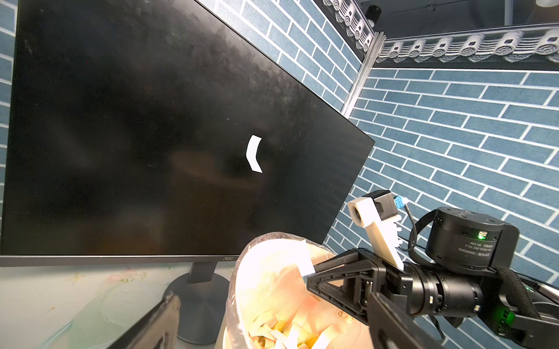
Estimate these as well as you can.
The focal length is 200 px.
(1) Which of the pale blue sticky note seen at (254, 154) and the black monitor seen at (136, 135) is at the greater distance from the camera? Format: JSON
Solution: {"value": "pale blue sticky note"}
(2) Of the two, pixel (316, 182) and pixel (431, 246), which one is farther back? Format: JSON
Solution: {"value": "pixel (316, 182)"}
(3) Find which of pixel (305, 231) and pixel (137, 76) lies farther from the camera. Format: JSON
Solution: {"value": "pixel (305, 231)"}
